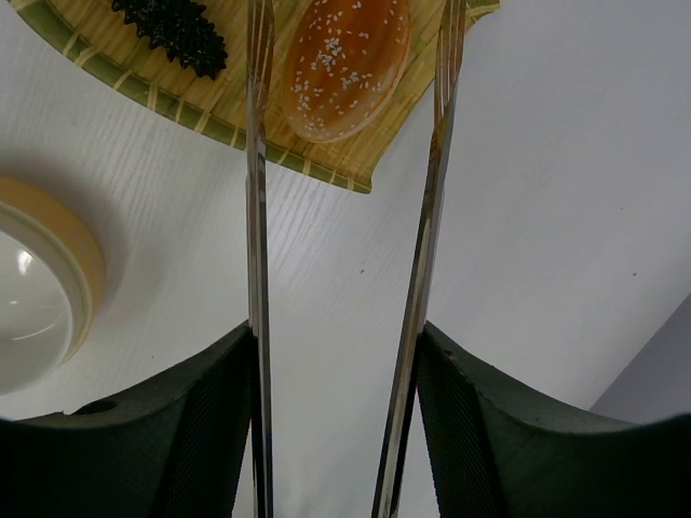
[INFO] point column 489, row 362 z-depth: 15 inches
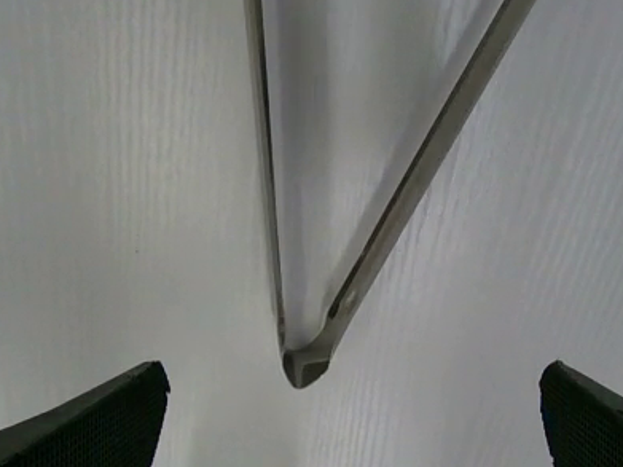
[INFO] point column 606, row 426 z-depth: 4 inches
